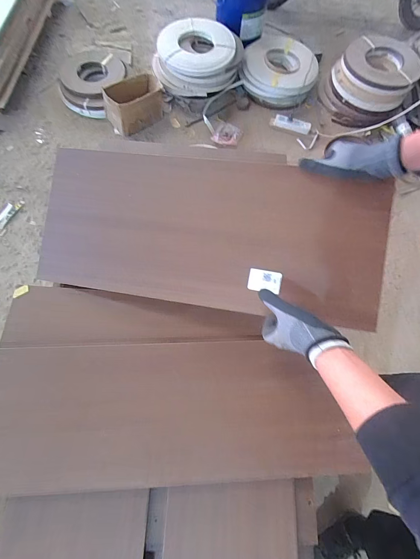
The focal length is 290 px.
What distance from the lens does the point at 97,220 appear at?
24.46 inches

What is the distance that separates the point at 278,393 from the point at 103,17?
2.178 meters

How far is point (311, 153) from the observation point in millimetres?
1539

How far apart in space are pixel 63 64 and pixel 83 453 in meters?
1.816

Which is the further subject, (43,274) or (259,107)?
(259,107)

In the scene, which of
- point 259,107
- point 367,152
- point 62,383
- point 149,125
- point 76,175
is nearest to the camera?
point 367,152

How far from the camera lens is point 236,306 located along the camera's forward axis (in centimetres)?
56.8

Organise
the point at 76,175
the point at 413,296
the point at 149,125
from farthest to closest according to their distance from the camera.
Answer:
the point at 149,125, the point at 413,296, the point at 76,175

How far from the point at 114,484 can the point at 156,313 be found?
1.021 ft

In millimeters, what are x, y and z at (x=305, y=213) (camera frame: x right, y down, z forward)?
(179, -124, 544)

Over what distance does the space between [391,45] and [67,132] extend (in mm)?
1787

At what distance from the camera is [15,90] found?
1.426 meters

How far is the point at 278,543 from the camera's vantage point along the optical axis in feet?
1.764

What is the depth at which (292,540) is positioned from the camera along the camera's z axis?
540mm

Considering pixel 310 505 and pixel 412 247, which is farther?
pixel 412 247

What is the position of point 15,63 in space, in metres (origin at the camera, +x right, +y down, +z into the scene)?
(-0.940, -1.047, 1.407)

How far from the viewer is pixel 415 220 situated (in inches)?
54.82

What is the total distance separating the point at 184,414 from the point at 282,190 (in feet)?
1.526

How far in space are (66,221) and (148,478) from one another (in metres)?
0.534

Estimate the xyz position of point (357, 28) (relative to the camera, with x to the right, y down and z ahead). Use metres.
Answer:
(1.017, -1.728, 2.002)

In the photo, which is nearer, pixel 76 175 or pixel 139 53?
pixel 76 175

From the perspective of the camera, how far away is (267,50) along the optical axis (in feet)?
5.152

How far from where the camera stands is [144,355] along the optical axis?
581mm
